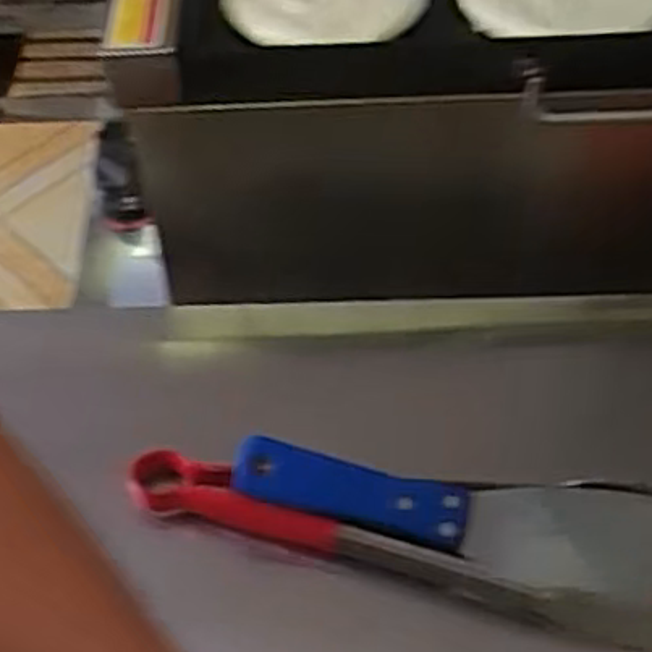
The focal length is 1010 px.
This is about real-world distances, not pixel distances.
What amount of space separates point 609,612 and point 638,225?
27.5 centimetres

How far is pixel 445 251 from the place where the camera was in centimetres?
68.8

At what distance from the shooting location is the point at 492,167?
630mm

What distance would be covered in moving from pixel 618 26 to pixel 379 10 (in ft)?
0.448

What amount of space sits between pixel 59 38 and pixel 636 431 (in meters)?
0.516

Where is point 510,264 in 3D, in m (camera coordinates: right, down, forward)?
(0.124, -0.042, 0.699)

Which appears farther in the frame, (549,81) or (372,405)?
(372,405)

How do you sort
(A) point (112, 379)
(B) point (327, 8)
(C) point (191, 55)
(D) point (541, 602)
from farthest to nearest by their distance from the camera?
(A) point (112, 379)
(B) point (327, 8)
(C) point (191, 55)
(D) point (541, 602)

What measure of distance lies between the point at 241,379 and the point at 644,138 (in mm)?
327

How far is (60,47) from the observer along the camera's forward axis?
0.755 m

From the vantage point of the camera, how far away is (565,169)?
630mm

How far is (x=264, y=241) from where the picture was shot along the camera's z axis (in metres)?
0.680

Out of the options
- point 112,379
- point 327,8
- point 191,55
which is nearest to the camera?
point 191,55

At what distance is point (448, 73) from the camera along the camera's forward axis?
22.89 inches

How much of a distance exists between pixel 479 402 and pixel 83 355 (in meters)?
0.296

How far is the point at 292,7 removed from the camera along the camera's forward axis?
0.620 meters

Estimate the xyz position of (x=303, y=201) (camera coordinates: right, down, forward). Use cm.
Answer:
(-1.5, -8.0, 65.3)

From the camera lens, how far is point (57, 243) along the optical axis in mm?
1698

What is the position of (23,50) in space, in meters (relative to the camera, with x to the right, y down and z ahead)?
(-0.235, -0.213, 0.767)

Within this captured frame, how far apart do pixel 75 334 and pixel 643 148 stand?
384 mm

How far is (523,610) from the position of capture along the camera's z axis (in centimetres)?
51.2

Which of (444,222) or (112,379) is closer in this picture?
(444,222)

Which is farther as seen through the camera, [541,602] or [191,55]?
[191,55]
